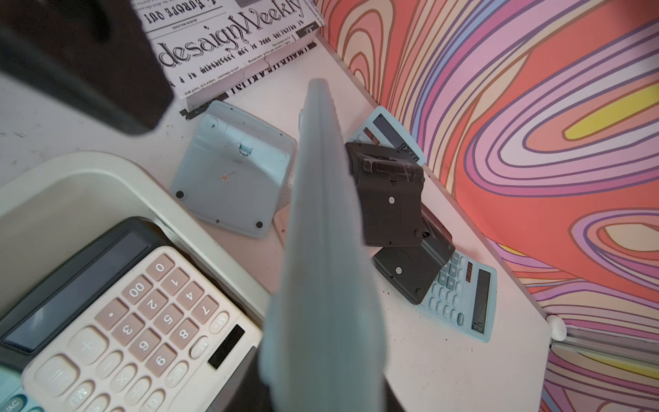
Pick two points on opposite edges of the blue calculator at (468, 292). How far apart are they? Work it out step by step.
Actual span: about 12.1 cm
Opposite edges: (452, 326), (482, 264)
Span in the image = sqrt((482 - 452)^2 + (326 - 264)^2) = 69 px
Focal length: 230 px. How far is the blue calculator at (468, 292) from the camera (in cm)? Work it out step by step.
Distance from the camera = focal length * actual span / span in the image = 230 * 12.1 / 69 = 40.3 cm
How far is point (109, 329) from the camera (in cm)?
17.3
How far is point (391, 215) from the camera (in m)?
0.322
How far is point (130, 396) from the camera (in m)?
0.165
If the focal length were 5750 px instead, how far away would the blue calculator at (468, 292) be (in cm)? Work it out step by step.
Distance from the camera = focal length * actual span / span in the image = 5750 * 12.1 / 69 = 1008.3 cm
